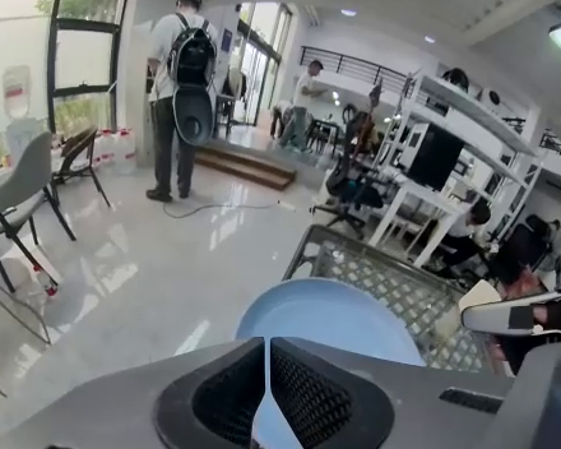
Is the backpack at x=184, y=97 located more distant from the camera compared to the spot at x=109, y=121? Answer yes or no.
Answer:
no
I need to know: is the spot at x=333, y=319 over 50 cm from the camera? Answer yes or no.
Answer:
no
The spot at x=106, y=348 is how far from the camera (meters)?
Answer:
0.563 m
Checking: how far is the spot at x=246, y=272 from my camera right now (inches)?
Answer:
48.3 in
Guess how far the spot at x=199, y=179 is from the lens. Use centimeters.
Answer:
223.2 cm
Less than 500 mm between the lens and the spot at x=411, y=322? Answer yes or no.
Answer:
yes
